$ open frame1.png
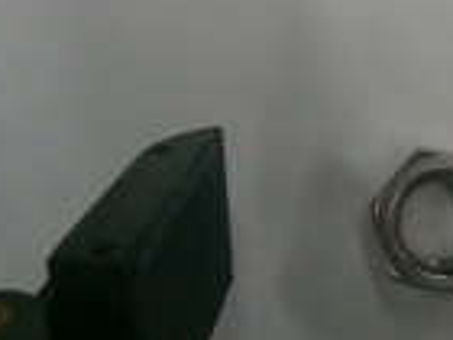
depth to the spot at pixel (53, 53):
132 millimeters
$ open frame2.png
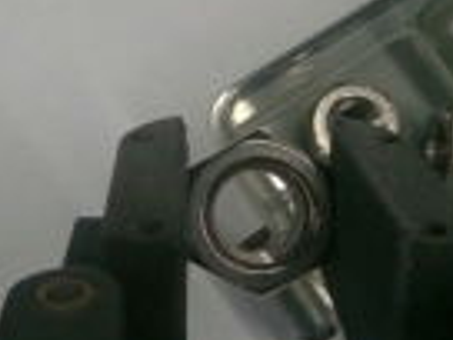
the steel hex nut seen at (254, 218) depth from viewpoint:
180 millimeters
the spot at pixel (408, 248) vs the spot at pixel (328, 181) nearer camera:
the spot at pixel (408, 248)
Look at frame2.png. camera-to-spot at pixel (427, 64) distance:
190 millimeters
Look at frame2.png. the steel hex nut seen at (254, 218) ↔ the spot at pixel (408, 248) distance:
104 millimeters
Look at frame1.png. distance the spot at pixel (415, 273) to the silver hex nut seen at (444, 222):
14 millimeters
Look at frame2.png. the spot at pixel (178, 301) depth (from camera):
78 millimeters
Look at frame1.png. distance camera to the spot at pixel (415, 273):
102 millimeters
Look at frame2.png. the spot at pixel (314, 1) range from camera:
194 millimeters
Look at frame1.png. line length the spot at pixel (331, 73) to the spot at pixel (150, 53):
32 millimeters
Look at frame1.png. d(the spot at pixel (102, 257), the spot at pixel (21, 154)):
68 millimeters
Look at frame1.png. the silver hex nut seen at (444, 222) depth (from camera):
111 millimeters
